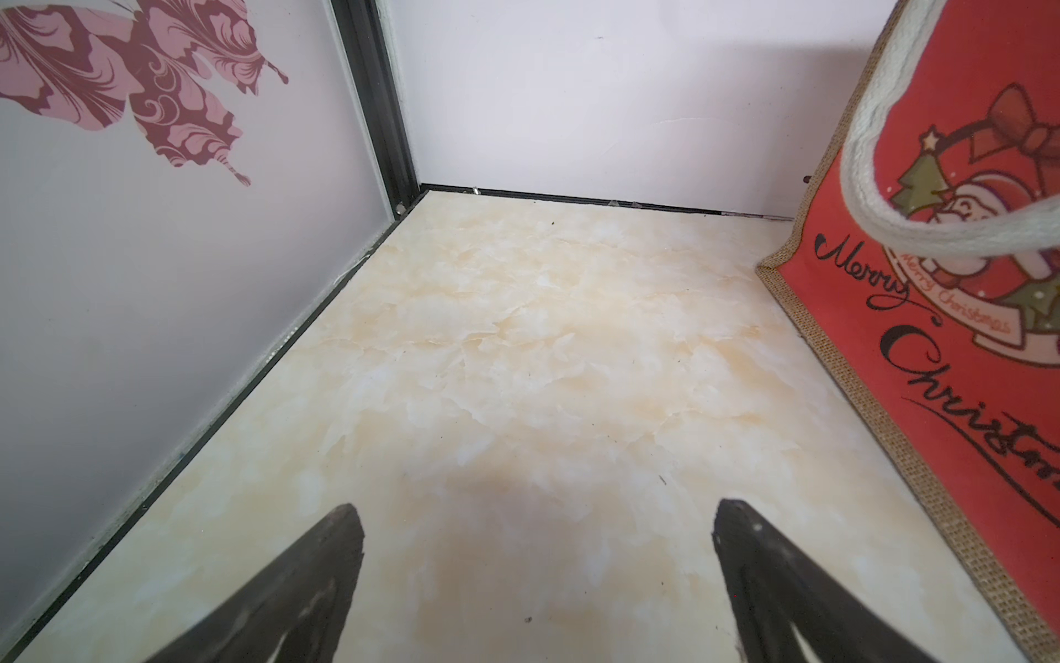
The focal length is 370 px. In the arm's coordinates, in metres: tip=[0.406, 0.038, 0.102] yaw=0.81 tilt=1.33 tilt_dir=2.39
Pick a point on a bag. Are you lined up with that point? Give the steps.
Bag: at (925, 316)
Where the gripper would land if lowered vertically: (538, 620)
Gap right in the picture ≈ 0.197 m
Gap up in the picture ≈ 0.102 m
Picture right, in the arm's axes = (cos(yaw), sin(yaw)) = (cos(0.81), sin(0.81)) = (0.689, 0.724)
Picture up, in the arm's axes = (-sin(yaw), cos(yaw)) = (-0.724, 0.689)
Move = gap right × picture right + gap up × picture up = 0.197 × (0.689, 0.724) + 0.102 × (-0.724, 0.689) = (0.062, 0.213) m
New position = tip + move = (0.406, 0.038) + (0.062, 0.213) = (0.468, 0.251) m
Length of the move = √(0.062² + 0.213²) = 0.222 m
Lined up (within 0.02 m)? 0.222 ≥ 0.02, so no
